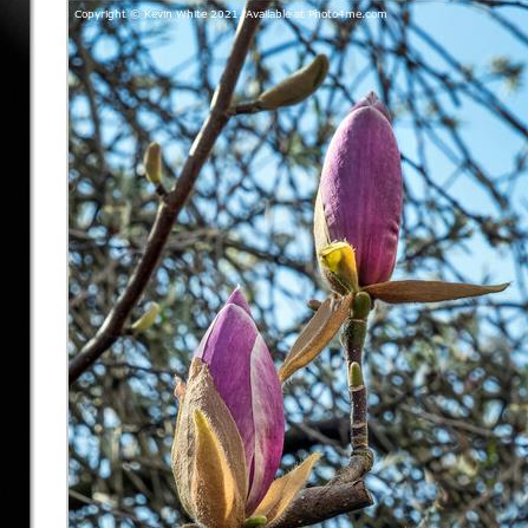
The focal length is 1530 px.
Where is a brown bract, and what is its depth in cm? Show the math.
Position in the image: (428, 291)
Opposite edges: (366, 292), (508, 285)
Apparent size = √((508 − 366)² + (292 − 285)²) = 142 px
True size ≈ 5.4 cm
Distance from the camera = focal length × true size / apparent size = 1530 × 5.4 / 142 = 58.2 cm
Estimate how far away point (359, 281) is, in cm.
58.2
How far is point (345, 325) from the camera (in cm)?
59.0
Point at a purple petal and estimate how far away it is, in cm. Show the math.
Position in the image: (247, 390)
Opposite edges: (230, 295), (264, 496)
Apparent size = √((264 − 230)² + (496 − 295)²) = 204 px
True size ≈ 7.0 cm
Distance from the camera = focal length × true size / apparent size = 1530 × 7.0 / 204 = 52.5 cm
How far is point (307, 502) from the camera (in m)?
0.564
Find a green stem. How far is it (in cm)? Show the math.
Position in the image: (358, 385)
Opposite edges: (358, 293), (360, 475)
Apparent size = √((360 − 358)² + (475 − 293)²) = 182 px
True size ≈ 7.0 cm
Distance from the camera = focal length × true size / apparent size = 1530 × 7.0 / 182 = 58.8 cm
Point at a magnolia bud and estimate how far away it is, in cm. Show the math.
Position in the image: (295, 85)
Opposite edges: (261, 108), (328, 64)
Apparent size = √((328 − 261)² + (108 − 64)²) = 80 px
True size ≈ 3.5 cm
Distance from the camera = focal length × true size / apparent size = 1530 × 3.5 / 80 = 66.9 cm
